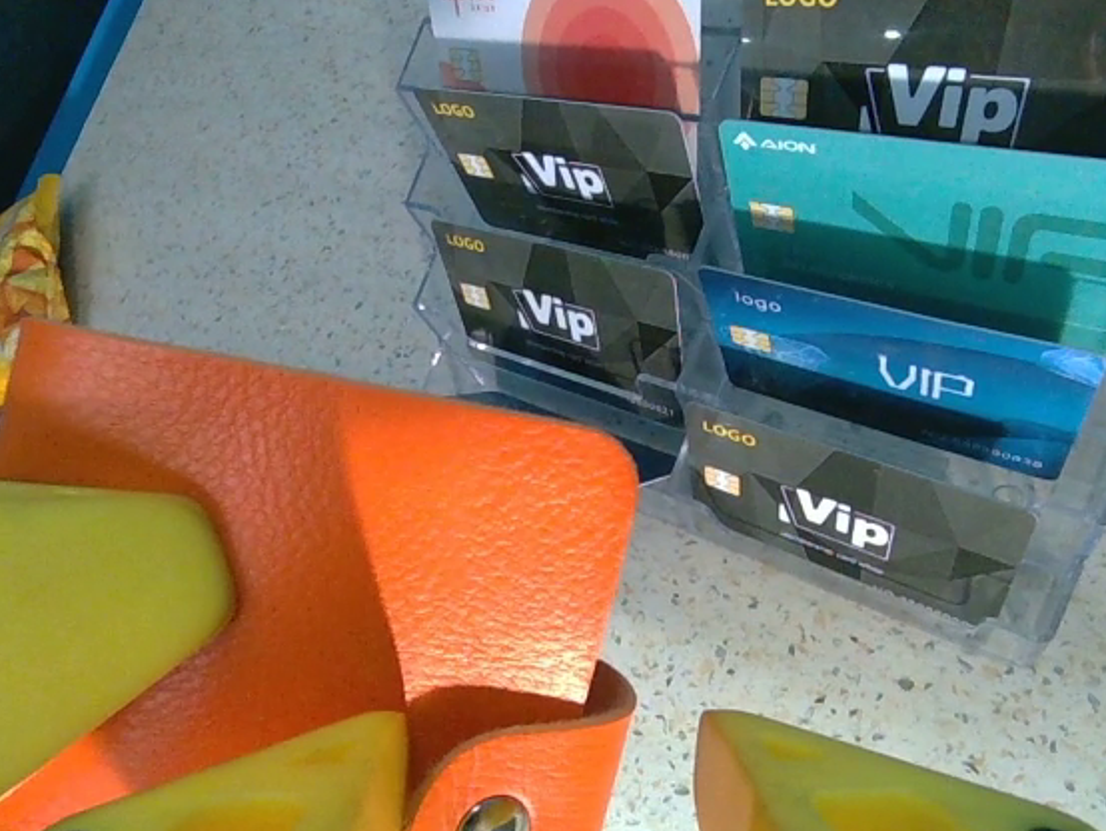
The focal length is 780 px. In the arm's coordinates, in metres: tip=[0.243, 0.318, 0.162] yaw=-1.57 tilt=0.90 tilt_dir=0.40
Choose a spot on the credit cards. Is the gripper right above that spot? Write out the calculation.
Credit cards: pixel (899, 364)
Where the gripper would land: (553, 751)
Offset right in the picture ≈ 0.045 m
Offset up in the picture ≈ 0.081 m
Picture right, in the arm's axes = (cos(yaw), sin(yaw)) = (cos(-1.57), sin(-1.57)) = (0.001, -1.000)
Picture up, in the arm's axes = (-sin(yaw), cos(yaw)) = (1.000, 0.001)
Move = offset right · picture right + offset up · picture up = 0.045 · (0.001, -1.000) + 0.081 · (1.000, 0.001) = (0.081, -0.045) m
Goal = tip + move = (0.243, 0.318) + (0.081, -0.045) = (0.324, 0.273) m
Distance to move = √(0.081² + (-0.045)²) = 0.093 m
Lined up (within 0.02 m)? 0.093 ≥ 0.02, so no
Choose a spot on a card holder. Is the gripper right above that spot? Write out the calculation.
Card holder: pixel (330, 542)
Where the gripper would land: (553, 751)
Offset right in the picture ≈ -0.015 m
Offset up in the picture ≈ 0.022 m
Picture right, in the arm's axes = (cos(yaw), sin(yaw)) = (cos(-1.57), sin(-1.57)) = (0.001, -1.000)
Picture up, in the arm's axes = (-sin(yaw), cos(yaw)) = (1.000, 0.001)
Move = offset right · picture right + offset up · picture up = -0.015 · (0.001, -1.000) + 0.022 · (1.000, 0.001) = (0.022, 0.015) m
Goal = tip + move = (0.243, 0.318) + (0.022, 0.015) = (0.265, 0.333) m
Distance to move = √(0.022² + 0.015²) = 0.027 m
Lined up (within 0.02 m)? 0.027 ≥ 0.02, so no
